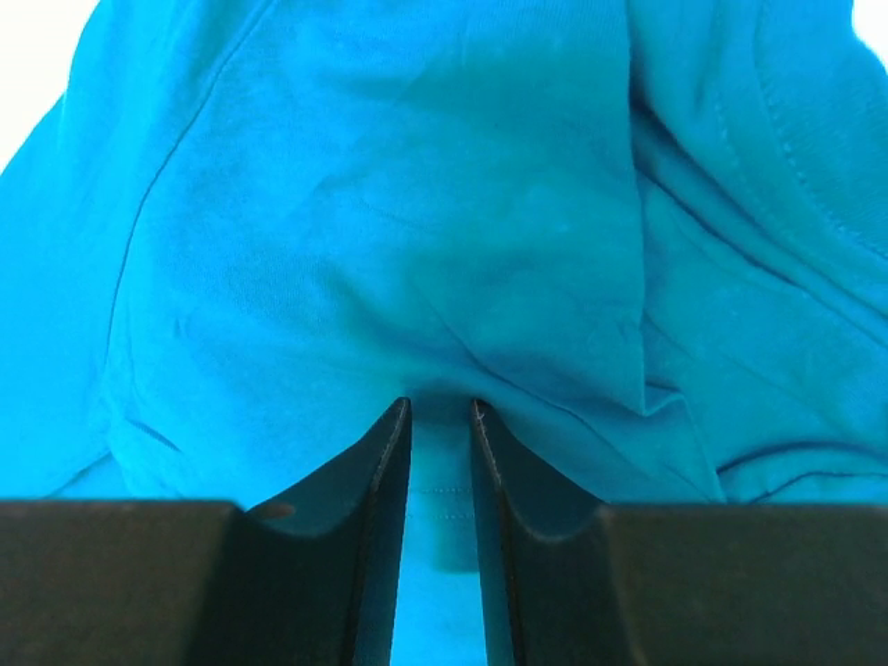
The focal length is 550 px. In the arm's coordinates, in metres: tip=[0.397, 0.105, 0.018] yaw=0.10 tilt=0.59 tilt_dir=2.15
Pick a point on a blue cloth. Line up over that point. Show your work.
Blue cloth: pixel (600, 218)
Going straight down, the gripper lands at: (444, 402)
Gap right in the picture ~ 0.037 m
Gap up in the picture ~ 0.052 m
Picture right, in the arm's axes = (cos(yaw), sin(yaw)) = (cos(0.10), sin(0.10)) = (0.995, 0.100)
Picture up, in the arm's axes = (-sin(yaw), cos(yaw)) = (-0.100, 0.995)
Move = gap right * picture right + gap up * picture up = 0.037 * (0.995, 0.100) + 0.052 * (-0.100, 0.995) = (0.032, 0.055) m
Goal = tip + move = (0.397, 0.105) + (0.032, 0.055) = (0.429, 0.160) m
Length of the move = sqrt(0.032**2 + 0.055**2) = 0.064 m
Lined up before moving (within 0.02 m)? 0.064 >= 0.02, so no
